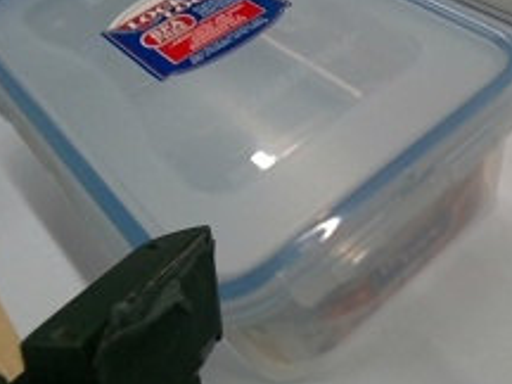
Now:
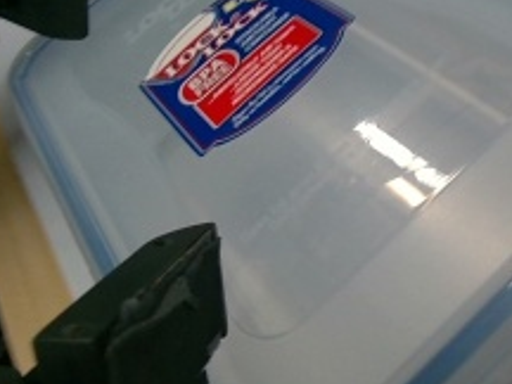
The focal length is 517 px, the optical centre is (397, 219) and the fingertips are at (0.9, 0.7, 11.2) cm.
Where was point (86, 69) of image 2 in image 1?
[42, 20]
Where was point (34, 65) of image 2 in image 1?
out of view
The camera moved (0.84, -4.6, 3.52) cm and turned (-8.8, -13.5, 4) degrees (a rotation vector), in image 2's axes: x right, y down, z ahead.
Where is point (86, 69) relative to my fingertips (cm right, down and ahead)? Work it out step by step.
In image 1: (42, 20)
Lens distortion: small
Corrected for the turn = (42, 20) rotated by (8.8, 13.5, -4) degrees = (168, -25)
Shift in y = -25 − 69 = -94 px
Pixels from centre = -25 − 219 = -244 px
Depth = (focal length × move down − pixels from centre × move ahead) ÷ shift = (517 × (-4.6) − (-244) × 3.52) ÷ (-94) = (-2378.2 − (-858.88)) ÷ (-94) = -1519.32 ÷ (-94) = 16.2 cm
Right of the camera = (x − centre x) × depth ÷ focal length = (86 − 397) × 16.2 ÷ 517 = -9.7 cm
Down from the camera = (y − centre y) × depth ÷ focal length = (69 − 219) × 16.2 ÷ 517 = -4.7 cm
From the fingertips = (right, down, depth) − fingertips = (-9.7, -4.7, 16.2) − (0.9, 0.7, 11.2) = (-10.6, -5.4, 5.0) cm
Between the fingers? no
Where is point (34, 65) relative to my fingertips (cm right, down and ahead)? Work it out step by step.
In image 1: out of view, so can't triangulate
Depth ≈ 17.3 cm
Right of the camera ≈ -12.3 cm
Down from the camera ≈ -5.2 cm
From the fingertips = (right, down, depth) − fingertips = (-12.3, -5.2, 17.3) − (0.9, 0.7, 11.2) = (-13.2, -5.9, 6.1) cm
Between the fingers? no
